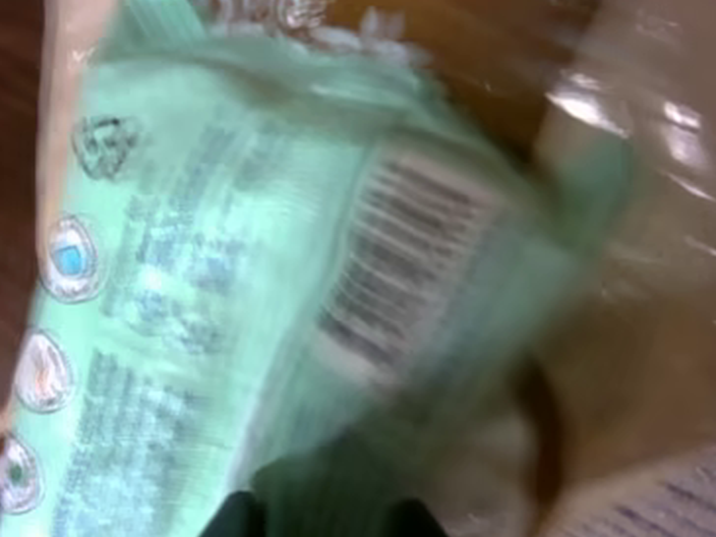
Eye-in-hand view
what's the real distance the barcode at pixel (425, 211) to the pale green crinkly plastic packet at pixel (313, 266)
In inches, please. 0.7in
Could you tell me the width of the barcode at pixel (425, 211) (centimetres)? 1.5cm
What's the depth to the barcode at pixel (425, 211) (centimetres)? 8.1cm
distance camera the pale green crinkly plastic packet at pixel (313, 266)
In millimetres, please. 88mm
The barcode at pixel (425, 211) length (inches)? 1.1in
